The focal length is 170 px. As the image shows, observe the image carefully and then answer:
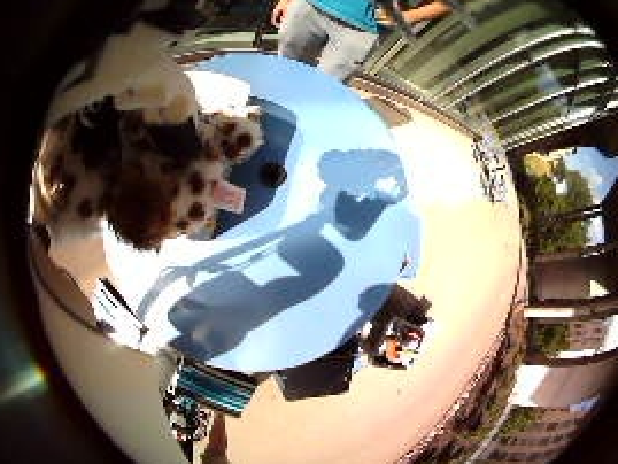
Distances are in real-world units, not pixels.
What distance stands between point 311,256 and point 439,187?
2364 millimetres

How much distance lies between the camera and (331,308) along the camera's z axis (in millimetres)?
478

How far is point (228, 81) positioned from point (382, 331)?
1492 millimetres

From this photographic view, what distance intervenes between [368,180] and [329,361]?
2.733 feet

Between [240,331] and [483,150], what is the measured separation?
542.6cm

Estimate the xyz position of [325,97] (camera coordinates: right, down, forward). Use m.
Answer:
(0.040, -0.485, 0.517)

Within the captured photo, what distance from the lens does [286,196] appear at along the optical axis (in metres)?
0.459

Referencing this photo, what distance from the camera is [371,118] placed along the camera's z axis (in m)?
0.580

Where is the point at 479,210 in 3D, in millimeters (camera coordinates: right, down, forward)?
(3289, -364, 2345)

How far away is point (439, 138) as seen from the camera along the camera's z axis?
6.790 feet

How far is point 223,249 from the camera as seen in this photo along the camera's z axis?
405 millimetres

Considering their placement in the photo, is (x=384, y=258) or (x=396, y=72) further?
(x=396, y=72)

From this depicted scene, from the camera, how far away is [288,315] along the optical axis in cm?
44.0

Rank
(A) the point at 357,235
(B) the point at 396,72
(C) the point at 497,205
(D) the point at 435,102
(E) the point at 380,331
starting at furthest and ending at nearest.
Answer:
(C) the point at 497,205 > (D) the point at 435,102 > (B) the point at 396,72 > (E) the point at 380,331 > (A) the point at 357,235

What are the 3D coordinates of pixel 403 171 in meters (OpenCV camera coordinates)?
(0.384, -0.250, 0.617)

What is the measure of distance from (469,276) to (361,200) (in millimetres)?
2948

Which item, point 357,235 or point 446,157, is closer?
point 357,235

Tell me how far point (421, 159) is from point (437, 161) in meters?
0.457

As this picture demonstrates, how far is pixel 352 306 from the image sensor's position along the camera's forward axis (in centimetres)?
49.9

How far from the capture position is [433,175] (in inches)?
73.01

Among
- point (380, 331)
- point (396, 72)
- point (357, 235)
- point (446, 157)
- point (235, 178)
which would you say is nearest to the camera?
point (235, 178)

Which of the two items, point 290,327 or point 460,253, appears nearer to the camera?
point 290,327

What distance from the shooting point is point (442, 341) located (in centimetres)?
170.4
